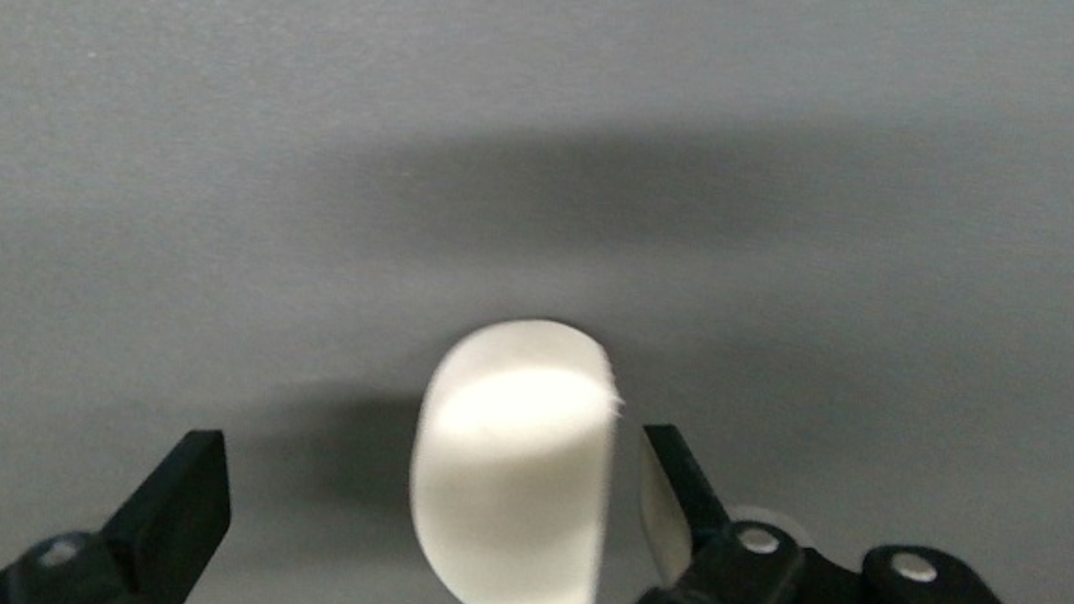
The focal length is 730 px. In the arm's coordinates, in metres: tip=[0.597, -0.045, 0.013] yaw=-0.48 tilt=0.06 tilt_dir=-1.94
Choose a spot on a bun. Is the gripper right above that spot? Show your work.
Bun: pixel (512, 496)
Where the gripper would land: (436, 476)
Gap right in the image ~ 0.017 m
Gap up in the image ~ 0.000 m
Image right, in the arm's axes = (cos(yaw), sin(yaw)) = (cos(-0.48), sin(-0.48)) = (0.887, -0.462)
Image up, in the arm's axes = (-sin(yaw), cos(yaw)) = (0.462, 0.887)
Move = gap right * image right + gap up * image up = 0.017 * (0.887, -0.462) + 0.000 * (0.462, 0.887) = (0.015, -0.008) m
Target = tip + move = (0.597, -0.045) + (0.015, -0.008) = (0.612, -0.053) m
Length of the move = sqrt(0.015**2 + (-0.008)**2) = 0.017 m
Lined up (within 0.02 m)? 0.017 < 0.02, so yes
